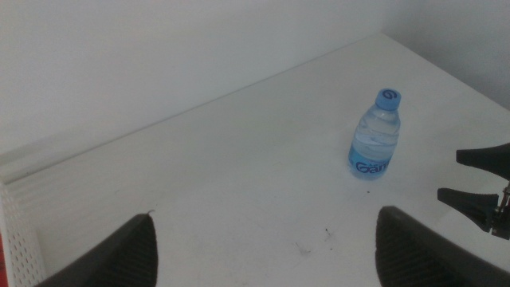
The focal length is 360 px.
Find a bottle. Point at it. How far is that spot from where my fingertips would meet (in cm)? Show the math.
Where the fingertips would meet: at (270, 232), depth ≈ 11.9 cm
Bottle: at (376, 135), depth ≈ 51.4 cm
Ahead = object depth - fingertip depth = 51.4 - 11.9 = 39.5 cm
Right of the fingertips ≈ 16.3 cm
Down from the fingertips ≈ -4.3 cm
Straight-line distance = √(ahead² + right² + down²) = √(39.5² + 16.3² + (-4.3)²) = 42.9 cm
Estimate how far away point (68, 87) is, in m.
0.559
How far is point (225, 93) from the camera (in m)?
0.747
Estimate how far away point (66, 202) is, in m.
0.586
